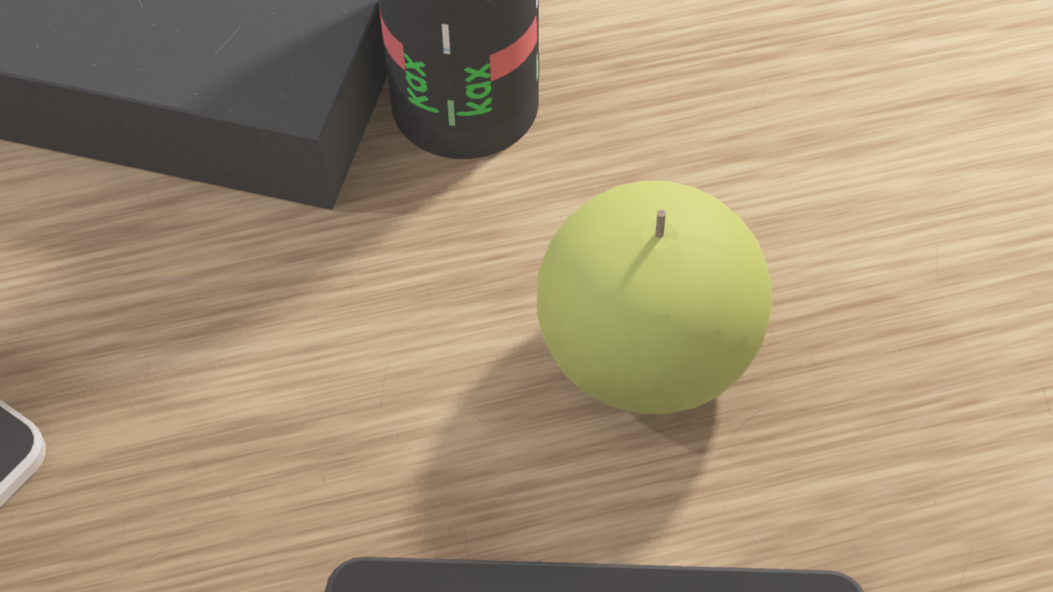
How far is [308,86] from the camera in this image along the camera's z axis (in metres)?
0.55

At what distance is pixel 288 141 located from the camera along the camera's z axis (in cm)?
54.3

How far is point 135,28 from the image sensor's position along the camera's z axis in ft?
1.85

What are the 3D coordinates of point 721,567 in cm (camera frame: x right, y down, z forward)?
(5.6, 7.8, 48.8)

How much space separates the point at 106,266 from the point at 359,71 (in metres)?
0.10

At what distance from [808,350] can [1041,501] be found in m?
0.08

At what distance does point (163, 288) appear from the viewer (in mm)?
552

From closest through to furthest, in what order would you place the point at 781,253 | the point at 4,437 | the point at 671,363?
the point at 671,363
the point at 4,437
the point at 781,253

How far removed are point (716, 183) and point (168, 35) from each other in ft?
0.62

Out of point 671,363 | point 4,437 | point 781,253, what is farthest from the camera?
point 781,253

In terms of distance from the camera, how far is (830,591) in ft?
1.58

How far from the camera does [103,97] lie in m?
0.55

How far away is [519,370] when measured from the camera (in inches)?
21.01

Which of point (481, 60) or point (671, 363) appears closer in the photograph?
point (671, 363)

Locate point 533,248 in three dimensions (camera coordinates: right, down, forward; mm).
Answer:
(2, -16, 560)

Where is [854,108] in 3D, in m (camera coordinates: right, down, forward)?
(0.114, -0.065, 0.592)

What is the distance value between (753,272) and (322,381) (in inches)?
5.54

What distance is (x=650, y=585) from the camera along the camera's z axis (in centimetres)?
48.4

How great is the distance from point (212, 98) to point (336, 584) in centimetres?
16.5

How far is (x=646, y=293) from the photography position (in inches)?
18.74

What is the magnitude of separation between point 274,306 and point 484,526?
105 mm

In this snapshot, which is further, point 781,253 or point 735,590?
point 781,253
